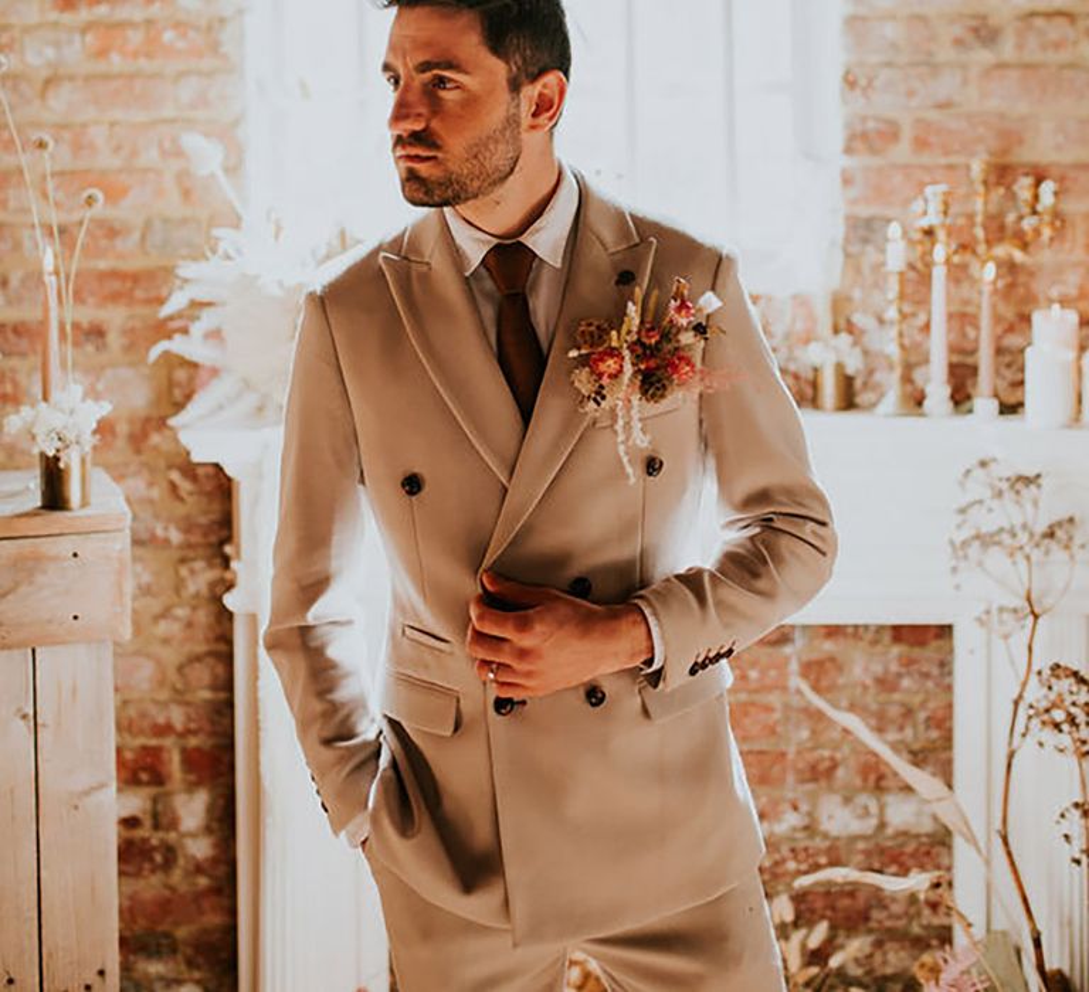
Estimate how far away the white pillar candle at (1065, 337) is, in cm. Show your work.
Edges: (1074, 309), (1074, 411)
True span ≈ 18.6 cm
Span in the image = 411 − 309 = 102 px
Focal length ≈ 1690 px
Depth = focal length × true span ÷ span in the image = 1690 × 18.6 ÷ 102 = 308.2 cm
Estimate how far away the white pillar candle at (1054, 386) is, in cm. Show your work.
Edges: (1052, 346), (1050, 427)
True span ≈ 14.7 cm
Span in the image = √((1052 − 1050)² + (427 − 346)²) = 81 px
Depth = focal length × true span ÷ span in the image = 1690 × 14.7 ÷ 81 = 306.7 cm
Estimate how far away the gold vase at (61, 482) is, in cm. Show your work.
Edges: (70, 455), (69, 512)
True span ≈ 9.1 cm
Span in the image = √((70 − 69)² + (512 − 455)²) = 57 px
Depth = focal length × true span ÷ span in the image = 1690 × 9.1 ÷ 57 = 269.8 cm
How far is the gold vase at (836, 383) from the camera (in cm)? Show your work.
Edges: (833, 361), (833, 412)
True span ≈ 9.7 cm
Span in the image = 412 − 361 = 51 px
Depth = focal length × true span ÷ span in the image = 1690 × 9.7 ÷ 51 = 321.4 cm
